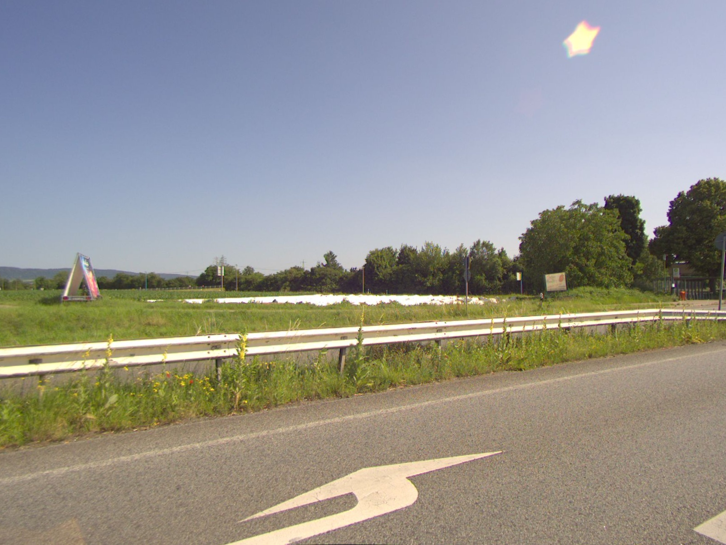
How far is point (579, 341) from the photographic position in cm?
922

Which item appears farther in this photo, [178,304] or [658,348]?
[178,304]

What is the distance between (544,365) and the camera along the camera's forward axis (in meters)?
7.67

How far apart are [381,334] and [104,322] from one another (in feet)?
43.7

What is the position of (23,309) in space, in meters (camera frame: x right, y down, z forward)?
(-12.33, 1.31, 15.87)

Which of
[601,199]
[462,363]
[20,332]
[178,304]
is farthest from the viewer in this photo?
[601,199]

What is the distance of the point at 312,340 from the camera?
6.70m

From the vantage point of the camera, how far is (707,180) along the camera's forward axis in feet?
184

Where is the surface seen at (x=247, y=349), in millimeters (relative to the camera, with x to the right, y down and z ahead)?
(-1587, 1024, 6097)

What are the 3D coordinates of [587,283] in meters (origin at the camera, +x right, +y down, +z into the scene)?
(21.87, 1.06, 44.28)

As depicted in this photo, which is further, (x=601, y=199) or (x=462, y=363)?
(x=601, y=199)

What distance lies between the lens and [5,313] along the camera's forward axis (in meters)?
15.5

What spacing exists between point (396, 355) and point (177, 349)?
11.4 ft

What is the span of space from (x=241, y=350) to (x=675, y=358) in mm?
7949

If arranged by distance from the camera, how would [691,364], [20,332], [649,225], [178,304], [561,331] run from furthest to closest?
[649,225], [178,304], [20,332], [561,331], [691,364]

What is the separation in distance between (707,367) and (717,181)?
6151 centimetres

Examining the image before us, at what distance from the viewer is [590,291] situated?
1636 inches

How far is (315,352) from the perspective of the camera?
6.62 metres

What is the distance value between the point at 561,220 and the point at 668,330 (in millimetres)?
38295

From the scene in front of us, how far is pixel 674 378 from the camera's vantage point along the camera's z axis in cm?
689

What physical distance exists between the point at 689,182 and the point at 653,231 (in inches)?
319

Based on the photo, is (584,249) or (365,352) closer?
(365,352)

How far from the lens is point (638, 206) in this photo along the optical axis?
57.8m
